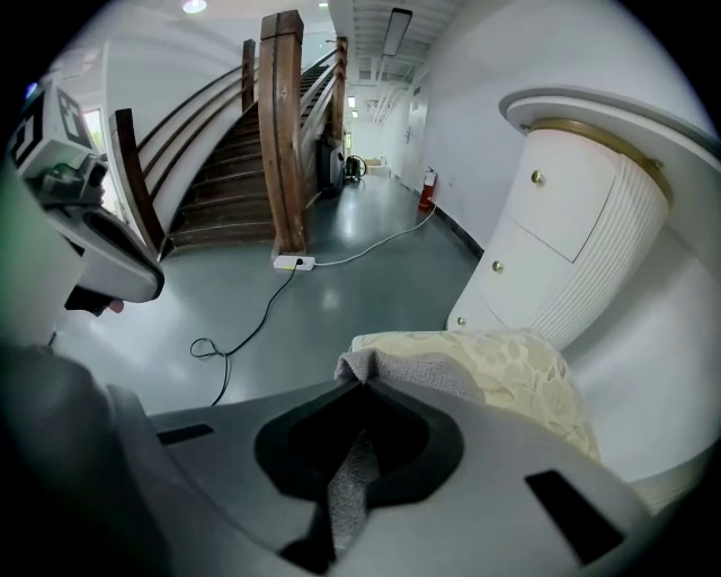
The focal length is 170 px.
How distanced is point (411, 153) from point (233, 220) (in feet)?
9.738

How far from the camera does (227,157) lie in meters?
1.219

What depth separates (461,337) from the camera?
5.61 inches

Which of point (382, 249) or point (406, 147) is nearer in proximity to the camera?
point (382, 249)

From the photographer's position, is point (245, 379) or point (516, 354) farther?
point (245, 379)

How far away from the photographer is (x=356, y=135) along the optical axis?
3.387m

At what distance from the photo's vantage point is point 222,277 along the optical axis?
2.602ft

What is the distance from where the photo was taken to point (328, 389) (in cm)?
8.3

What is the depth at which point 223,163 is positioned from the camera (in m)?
1.142

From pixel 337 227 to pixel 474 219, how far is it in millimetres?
1083

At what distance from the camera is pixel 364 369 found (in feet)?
0.351

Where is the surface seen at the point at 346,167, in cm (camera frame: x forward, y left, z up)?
(309.0, 34.5, 260.6)

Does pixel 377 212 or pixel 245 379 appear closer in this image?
pixel 245 379

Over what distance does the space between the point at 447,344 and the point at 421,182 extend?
106.58 inches

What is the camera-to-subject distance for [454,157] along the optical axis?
4.197ft

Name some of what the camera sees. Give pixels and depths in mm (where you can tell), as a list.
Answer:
- cushioned seat (518,362)
- black cable (258,329)
- white curved cabinet (563,227)
- wooden staircase (242,148)
- white power strip (294,263): 889 mm
- grey cloth (417,373)

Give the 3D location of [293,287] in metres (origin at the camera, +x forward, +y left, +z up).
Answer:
(0.776, 0.331, 0.018)

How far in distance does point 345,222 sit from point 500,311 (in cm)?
130.1
